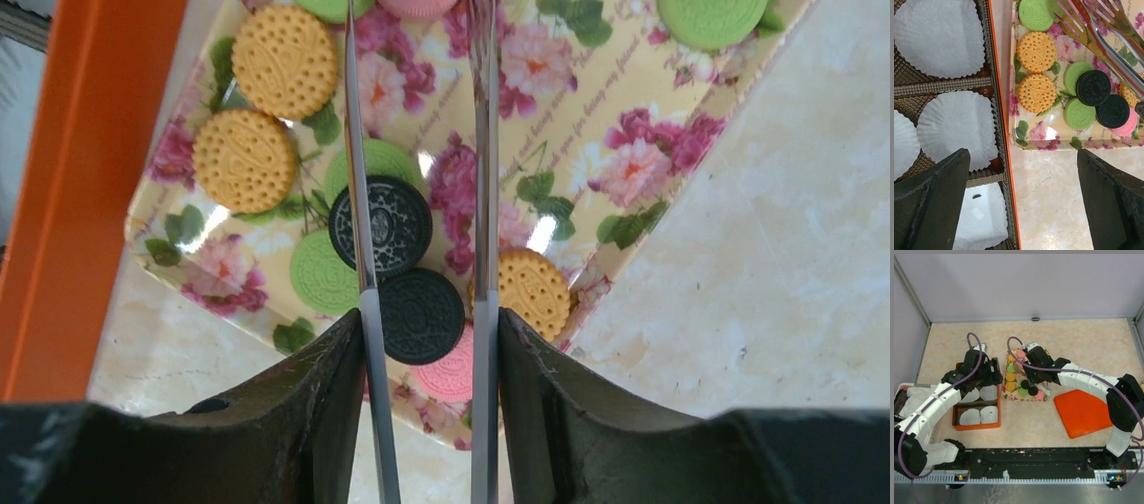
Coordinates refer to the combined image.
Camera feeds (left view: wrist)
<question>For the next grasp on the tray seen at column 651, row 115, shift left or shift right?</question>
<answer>right</answer>
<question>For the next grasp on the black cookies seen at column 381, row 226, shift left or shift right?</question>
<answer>left</answer>
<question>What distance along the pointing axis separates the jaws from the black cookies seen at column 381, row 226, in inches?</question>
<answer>~2.3 in</answer>
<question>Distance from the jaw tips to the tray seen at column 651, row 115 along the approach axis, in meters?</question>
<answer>~0.104 m</answer>
